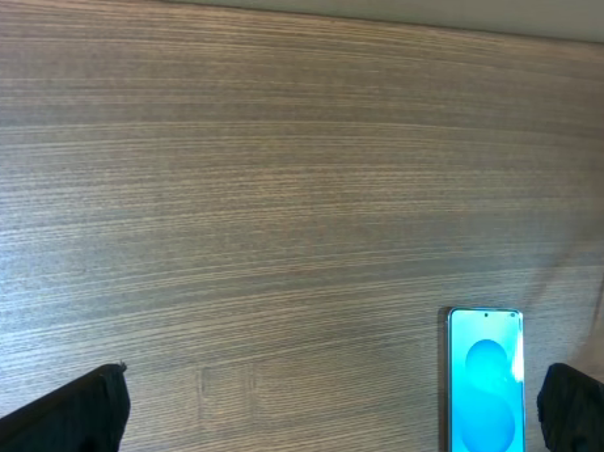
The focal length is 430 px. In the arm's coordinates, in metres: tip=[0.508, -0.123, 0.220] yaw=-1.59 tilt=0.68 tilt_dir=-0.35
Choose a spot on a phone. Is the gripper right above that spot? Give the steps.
Phone: at (486, 398)
Going straight down, the gripper lands at: (255, 337)
Offset right in the image ≈ 0.190 m
Offset up in the image ≈ -0.049 m
Image right, in the arm's axes = (cos(yaw), sin(yaw)) = (cos(-1.59), sin(-1.59)) = (-0.019, -1.000)
Image up, in the arm's axes = (-sin(yaw), cos(yaw)) = (1.000, -0.019)
Move = offset right × image right + offset up × image up = 0.190 × (-0.019, -1.000) + (-0.049) × (1.000, -0.019) = (-0.053, -0.189) m
Goal = tip + move = (0.508, -0.123) + (-0.053, -0.189) = (0.455, -0.312) m
Length of the move = √((-0.053)² + (-0.189)²) = 0.196 m
Lined up (within 0.02 m)? 0.196 ≥ 0.02, so no
